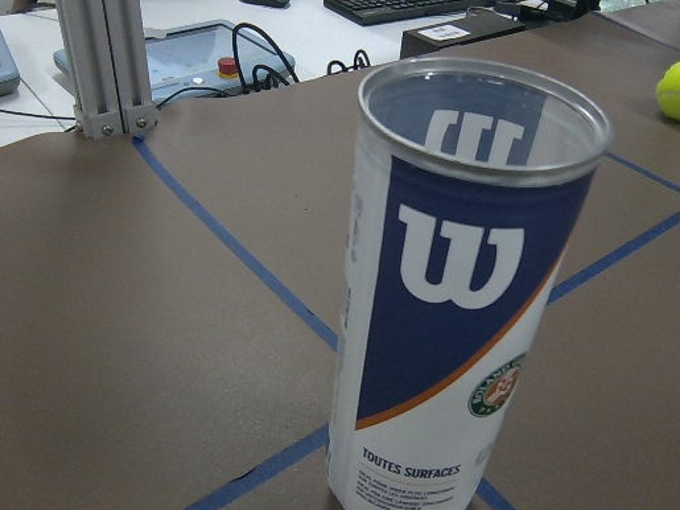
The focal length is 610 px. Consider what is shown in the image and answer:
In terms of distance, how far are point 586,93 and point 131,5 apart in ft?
1.73

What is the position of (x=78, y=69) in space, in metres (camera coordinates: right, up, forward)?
(-0.220, 0.156, 0.524)

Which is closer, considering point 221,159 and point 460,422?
point 460,422

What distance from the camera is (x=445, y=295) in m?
0.18

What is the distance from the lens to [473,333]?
193 millimetres

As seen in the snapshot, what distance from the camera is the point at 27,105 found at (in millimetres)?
828

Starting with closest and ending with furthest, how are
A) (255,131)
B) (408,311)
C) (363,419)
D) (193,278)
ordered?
(408,311) < (363,419) < (193,278) < (255,131)

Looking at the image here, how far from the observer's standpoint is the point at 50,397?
34.6 cm

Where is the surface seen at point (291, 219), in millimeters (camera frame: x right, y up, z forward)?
(-39, 28, 494)

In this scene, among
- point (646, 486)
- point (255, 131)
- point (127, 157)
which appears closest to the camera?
point (646, 486)

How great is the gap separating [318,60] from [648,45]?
0.51 metres

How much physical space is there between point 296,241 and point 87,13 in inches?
10.07

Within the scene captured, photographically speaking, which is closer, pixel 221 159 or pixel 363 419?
pixel 363 419

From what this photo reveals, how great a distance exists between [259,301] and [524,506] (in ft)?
0.68

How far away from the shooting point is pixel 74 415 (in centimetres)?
33.7

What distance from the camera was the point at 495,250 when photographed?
171mm

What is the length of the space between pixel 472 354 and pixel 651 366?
254 mm

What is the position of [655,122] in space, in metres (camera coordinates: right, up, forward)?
(0.362, 0.152, 0.695)

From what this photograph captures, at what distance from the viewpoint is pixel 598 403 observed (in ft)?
1.20

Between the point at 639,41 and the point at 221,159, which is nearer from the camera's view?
the point at 221,159

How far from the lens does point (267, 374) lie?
1.208 feet

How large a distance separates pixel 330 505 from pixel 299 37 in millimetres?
958

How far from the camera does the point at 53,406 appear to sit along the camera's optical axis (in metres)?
0.34
